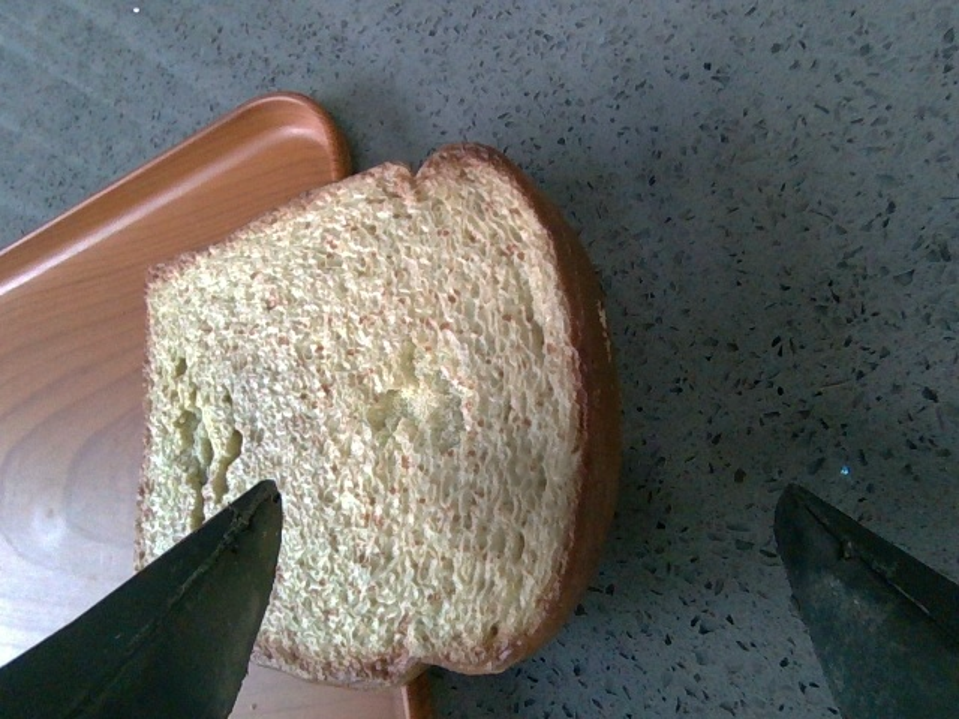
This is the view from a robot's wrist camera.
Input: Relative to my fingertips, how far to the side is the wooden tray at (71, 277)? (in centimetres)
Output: Left by 17.5 cm
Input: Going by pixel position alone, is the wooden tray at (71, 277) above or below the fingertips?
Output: Above
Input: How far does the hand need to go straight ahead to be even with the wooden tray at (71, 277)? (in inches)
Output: ~5.9 in
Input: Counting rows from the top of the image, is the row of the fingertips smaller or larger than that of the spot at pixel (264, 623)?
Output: Smaller
